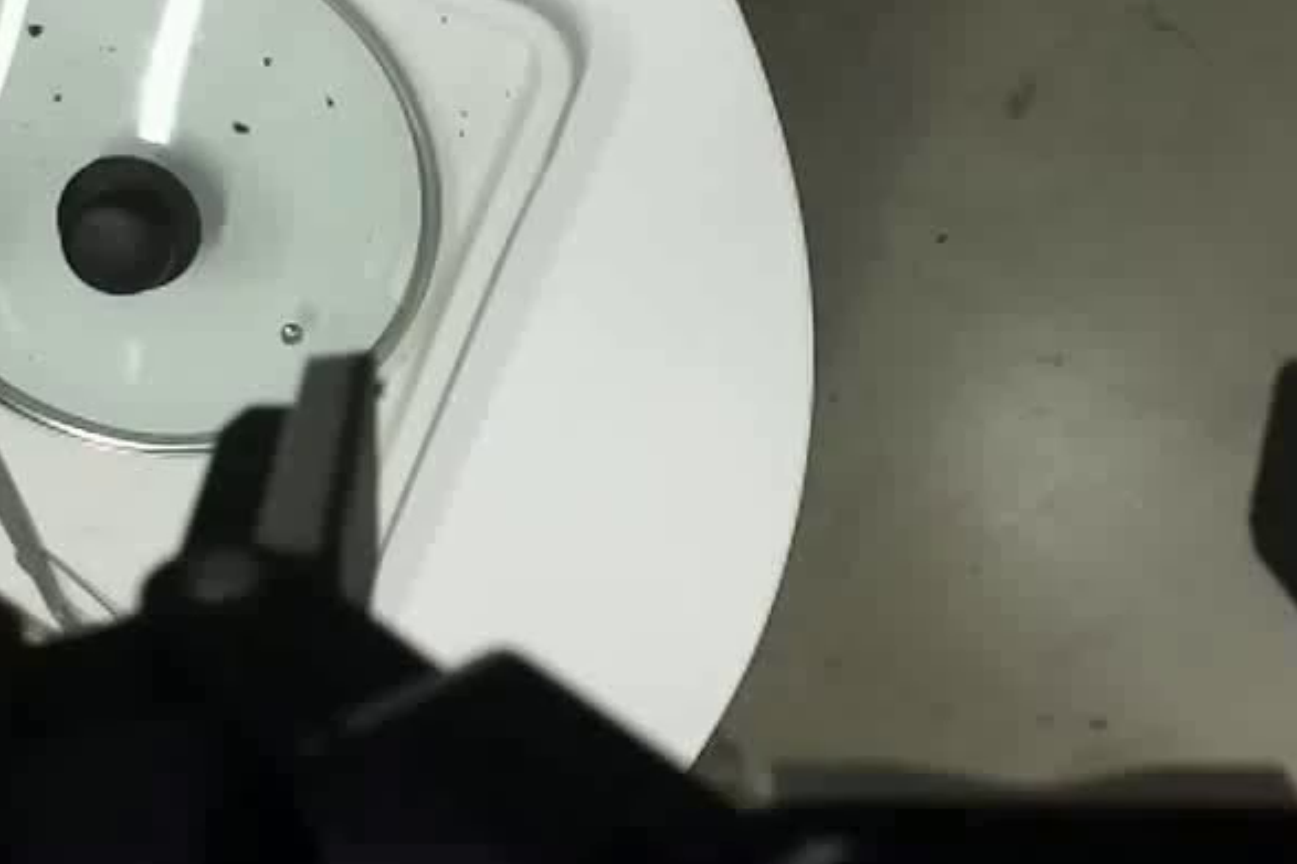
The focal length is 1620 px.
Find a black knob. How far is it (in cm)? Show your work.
Location: (127, 217)
Endpoints: (61, 245), (193, 201)
Span in pixels = sqrt((193 - 61)^2 + (245 - 201)^2) = 139 px
Real span ≈ 5.5 cm
Depth = focal length * real span / span in pixels = 1620 * 5.5 / 139 = 64.1 cm
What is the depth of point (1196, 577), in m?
1.600
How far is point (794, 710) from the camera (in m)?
1.688
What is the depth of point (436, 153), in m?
0.675
